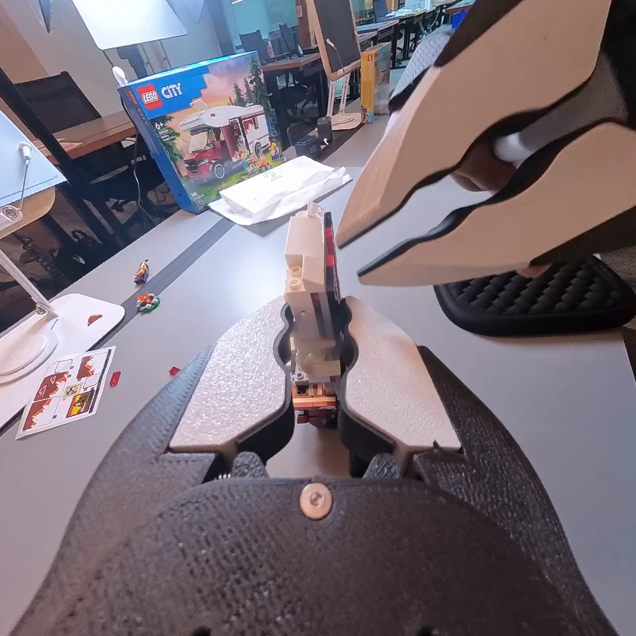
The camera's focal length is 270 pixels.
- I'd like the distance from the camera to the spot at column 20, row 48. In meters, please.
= 2.965
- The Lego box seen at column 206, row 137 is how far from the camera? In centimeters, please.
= 53.6
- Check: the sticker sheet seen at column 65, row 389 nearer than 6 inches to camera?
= No
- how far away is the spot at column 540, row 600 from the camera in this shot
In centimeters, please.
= 3.9
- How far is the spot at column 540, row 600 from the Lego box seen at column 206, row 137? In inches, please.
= 27.1
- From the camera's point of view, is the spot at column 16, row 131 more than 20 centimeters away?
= Yes
